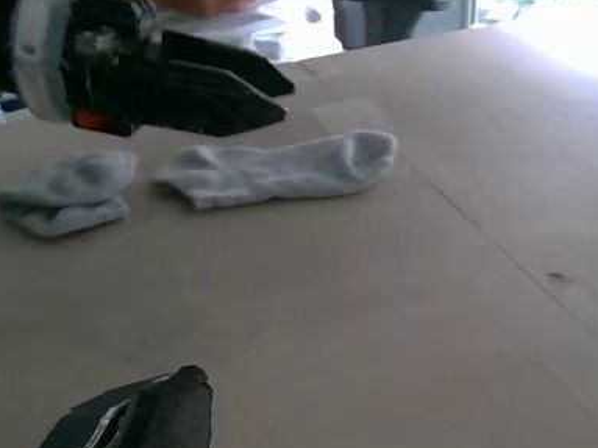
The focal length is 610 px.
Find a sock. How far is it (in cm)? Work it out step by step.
Location: (331, 167)
Edge pixels: (157, 182), (394, 158)
Apparent size = √((394 - 157)² + (182 - 158)²) = 238 px
Actual size ≈ 17.4 cm
Distance from the camera = focal length × actual size / apparent size = 610 × 17.4 / 238 = 44.6 cm
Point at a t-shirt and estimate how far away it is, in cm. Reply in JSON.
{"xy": [283, 27], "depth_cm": 103.9}
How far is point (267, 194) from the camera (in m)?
0.423
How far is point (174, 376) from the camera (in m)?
0.091
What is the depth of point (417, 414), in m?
0.266
